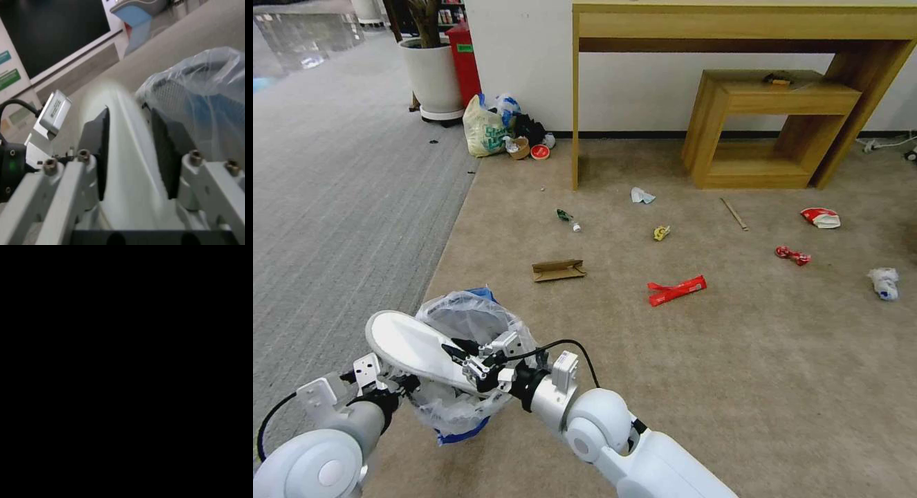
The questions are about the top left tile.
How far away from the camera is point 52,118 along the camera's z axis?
191 mm

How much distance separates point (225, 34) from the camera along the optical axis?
1524 mm

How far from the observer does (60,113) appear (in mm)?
195

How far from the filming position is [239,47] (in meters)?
1.201

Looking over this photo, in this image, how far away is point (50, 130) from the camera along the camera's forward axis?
189 millimetres

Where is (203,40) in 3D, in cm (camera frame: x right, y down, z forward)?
(82.0, -62.1, 166.5)

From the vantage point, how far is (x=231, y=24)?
1.659 metres

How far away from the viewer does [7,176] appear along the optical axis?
13.5 cm

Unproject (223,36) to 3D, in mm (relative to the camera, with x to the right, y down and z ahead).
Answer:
(931, -600, 1521)

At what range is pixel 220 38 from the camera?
1.516m

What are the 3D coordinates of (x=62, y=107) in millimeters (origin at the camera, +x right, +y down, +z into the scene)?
(-73, -14, 198)

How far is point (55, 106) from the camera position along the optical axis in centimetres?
19.5
